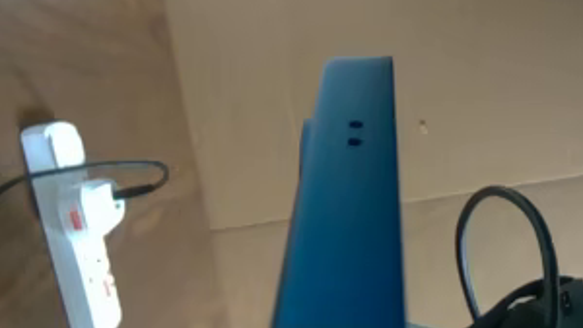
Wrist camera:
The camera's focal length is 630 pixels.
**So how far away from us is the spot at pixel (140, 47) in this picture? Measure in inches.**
Roughly 34.8 in.

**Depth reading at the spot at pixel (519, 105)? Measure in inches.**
The camera is 35.1 in from the spot at pixel (519, 105).

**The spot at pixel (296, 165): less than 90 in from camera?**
yes

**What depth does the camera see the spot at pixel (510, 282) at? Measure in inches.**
36.9 in or so.

